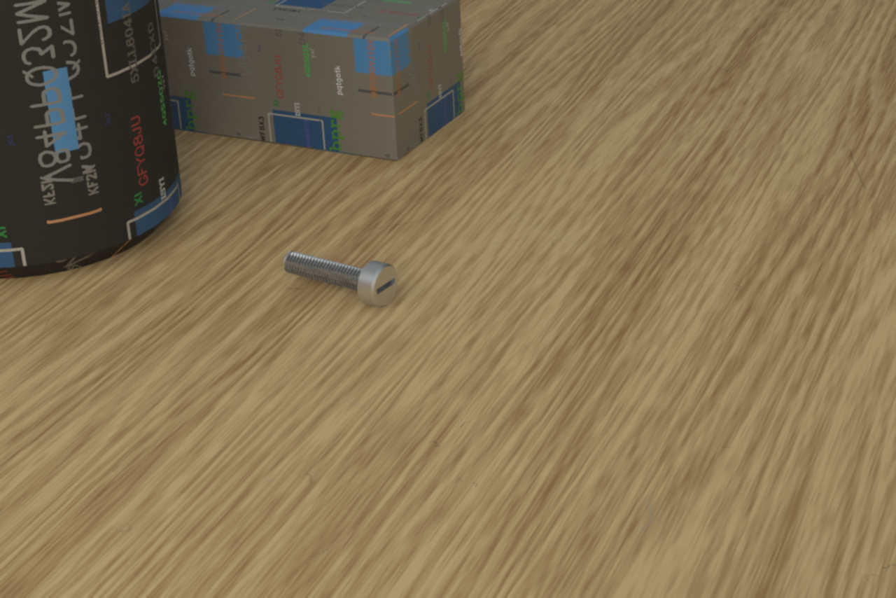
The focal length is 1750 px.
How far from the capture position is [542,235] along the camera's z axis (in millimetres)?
478

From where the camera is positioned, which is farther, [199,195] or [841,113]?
[841,113]

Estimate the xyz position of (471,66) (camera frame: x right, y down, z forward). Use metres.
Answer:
(0.008, -0.081, 0.609)

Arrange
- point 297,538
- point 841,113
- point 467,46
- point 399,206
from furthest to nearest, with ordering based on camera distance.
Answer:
point 467,46 > point 841,113 > point 399,206 > point 297,538

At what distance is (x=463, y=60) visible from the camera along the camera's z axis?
2.020 ft

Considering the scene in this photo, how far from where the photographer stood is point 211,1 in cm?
55.9

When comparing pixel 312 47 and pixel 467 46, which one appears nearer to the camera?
pixel 312 47

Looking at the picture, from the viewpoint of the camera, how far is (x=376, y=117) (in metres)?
0.528

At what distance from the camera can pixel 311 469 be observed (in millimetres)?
375

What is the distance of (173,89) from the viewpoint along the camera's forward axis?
0.560 m

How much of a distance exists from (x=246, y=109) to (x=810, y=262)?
19.0 cm

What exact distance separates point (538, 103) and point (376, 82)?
0.071 metres

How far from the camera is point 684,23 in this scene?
0.642 m

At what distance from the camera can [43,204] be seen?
45.6 centimetres

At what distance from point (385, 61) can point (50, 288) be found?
0.123 m

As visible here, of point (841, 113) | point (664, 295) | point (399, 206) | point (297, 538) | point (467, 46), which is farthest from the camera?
point (467, 46)

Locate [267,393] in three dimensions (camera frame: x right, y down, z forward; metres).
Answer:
(-0.042, 0.022, 0.405)

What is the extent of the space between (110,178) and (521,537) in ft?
0.573

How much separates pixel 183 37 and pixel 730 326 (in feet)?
0.705

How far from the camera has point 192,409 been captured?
1.314ft

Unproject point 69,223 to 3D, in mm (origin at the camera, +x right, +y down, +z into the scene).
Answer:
(-100, -20, 461)

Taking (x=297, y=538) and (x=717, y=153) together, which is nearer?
(x=297, y=538)

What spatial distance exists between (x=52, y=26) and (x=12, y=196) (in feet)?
0.151
